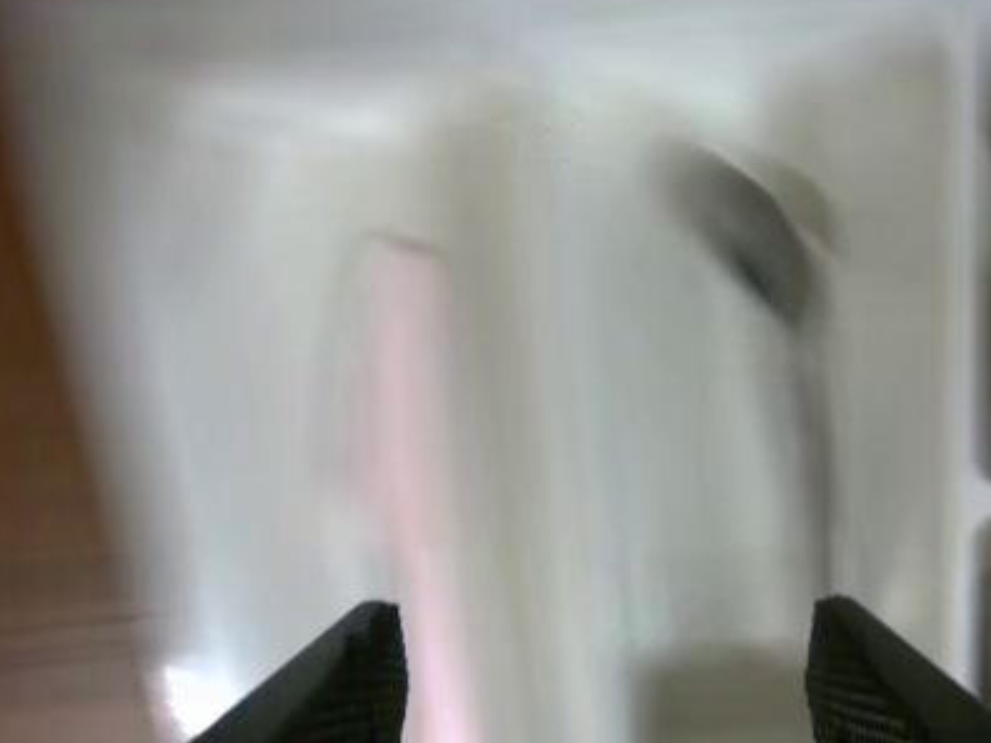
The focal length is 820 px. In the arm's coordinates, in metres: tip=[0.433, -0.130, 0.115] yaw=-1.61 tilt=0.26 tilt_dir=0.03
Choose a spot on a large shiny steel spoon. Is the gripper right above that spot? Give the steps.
Large shiny steel spoon: at (729, 206)
Going straight down, the gripper lands at: (616, 393)
Error right in the picture ≈ 0.027 m
Error up in the picture ≈ 0.049 m
Picture right, in the arm's axes = (cos(yaw), sin(yaw)) = (cos(-1.61), sin(-1.61)) = (-0.039, -0.999)
Picture up, in the arm's axes = (-sin(yaw), cos(yaw)) = (0.999, -0.039)
Move = error right × picture right + error up × picture up = 0.027 × (-0.039, -0.999) + 0.049 × (0.999, -0.039) = (0.048, -0.029) m
Target = tip + move = (0.433, -0.130) + (0.048, -0.029) = (0.481, -0.159) m
Distance to move = √(0.048² + (-0.029)²) = 0.056 m
Lined up (within 0.02 m)? 0.056 ≥ 0.02, so no
